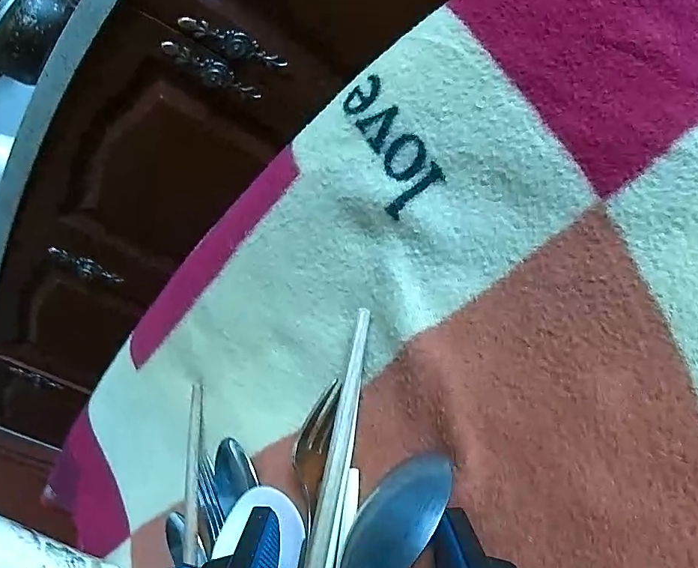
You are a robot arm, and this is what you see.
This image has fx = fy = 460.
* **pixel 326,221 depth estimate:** 7.0 in
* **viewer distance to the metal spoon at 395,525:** 4.5 in
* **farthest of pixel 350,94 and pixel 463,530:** Pixel 350,94
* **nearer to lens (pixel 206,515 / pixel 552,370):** Pixel 552,370
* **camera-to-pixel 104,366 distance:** 35.4 in
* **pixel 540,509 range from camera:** 3.8 in
